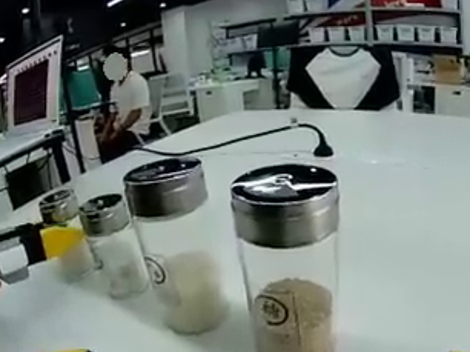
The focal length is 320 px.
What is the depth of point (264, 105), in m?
4.182
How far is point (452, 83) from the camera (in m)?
2.338
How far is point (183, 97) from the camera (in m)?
3.502
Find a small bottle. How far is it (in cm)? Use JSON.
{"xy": [283, 205], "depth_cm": 14.2}
